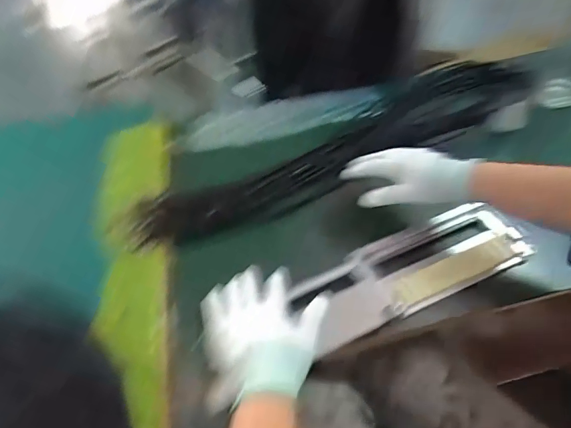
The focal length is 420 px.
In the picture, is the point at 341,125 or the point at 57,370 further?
the point at 341,125

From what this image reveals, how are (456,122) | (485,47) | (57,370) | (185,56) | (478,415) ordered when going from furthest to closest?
(185,56), (485,47), (456,122), (478,415), (57,370)

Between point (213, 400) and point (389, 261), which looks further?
point (389, 261)

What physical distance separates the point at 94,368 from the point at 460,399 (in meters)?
0.387

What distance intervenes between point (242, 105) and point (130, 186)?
1140 millimetres

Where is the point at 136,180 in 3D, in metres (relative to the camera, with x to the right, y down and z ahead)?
(-0.248, -0.056, 0.699)

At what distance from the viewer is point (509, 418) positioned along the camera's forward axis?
1.501ft

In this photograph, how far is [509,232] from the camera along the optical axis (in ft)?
1.732

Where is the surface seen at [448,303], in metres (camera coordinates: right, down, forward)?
(0.189, 0.104, 0.489)

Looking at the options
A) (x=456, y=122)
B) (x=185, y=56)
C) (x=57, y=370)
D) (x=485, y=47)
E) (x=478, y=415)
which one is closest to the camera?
(x=57, y=370)

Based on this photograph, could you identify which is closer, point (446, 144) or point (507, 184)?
point (507, 184)

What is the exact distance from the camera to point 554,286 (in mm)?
538

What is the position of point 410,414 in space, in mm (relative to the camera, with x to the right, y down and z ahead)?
(141, 226, 474)

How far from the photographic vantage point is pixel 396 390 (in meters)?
0.475

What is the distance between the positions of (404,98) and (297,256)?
340mm

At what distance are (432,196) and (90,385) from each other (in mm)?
410

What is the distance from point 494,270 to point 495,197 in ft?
0.327

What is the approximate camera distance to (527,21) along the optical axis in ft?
3.491

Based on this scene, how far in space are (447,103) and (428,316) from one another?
0.389 metres

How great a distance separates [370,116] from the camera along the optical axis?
28.15 inches

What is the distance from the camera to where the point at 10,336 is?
1.276 feet

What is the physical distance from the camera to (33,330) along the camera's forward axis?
410 mm

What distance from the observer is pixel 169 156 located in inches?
25.98
